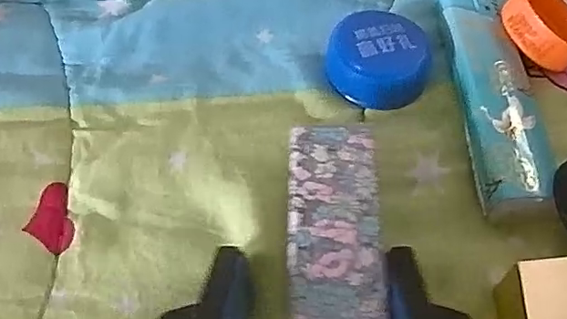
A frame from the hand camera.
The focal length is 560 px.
Since the long floral box at pixel <333, 211> won't move, the teal box at pixel <493, 103> must go to the left in the image to meet it.
Since the blue cap at pixel <377, 58> won't move, the teal box at pixel <493, 103> must go to the left in the image to meet it.
Vertical direction in the photo, the teal box at pixel <493, 103> to the long floral box at pixel <333, 211>: down.
In the image, the orange cap at pixel <542, 26> is, relative to the long floral box at pixel <333, 211>, on the right.
In image terms, the vertical direction the long floral box at pixel <333, 211> must move to reach the orange cap at pixel <542, 26> is up.
Looking at the image, the blue cap at pixel <377, 58> is positioned relative to the long floral box at pixel <333, 211> in this vertical direction: up.
